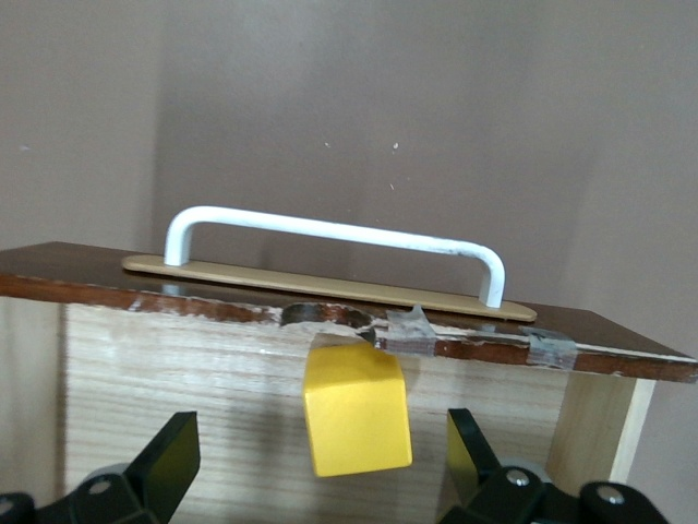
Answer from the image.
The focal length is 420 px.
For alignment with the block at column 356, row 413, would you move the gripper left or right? right
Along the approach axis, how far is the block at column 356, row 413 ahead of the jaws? 32 mm
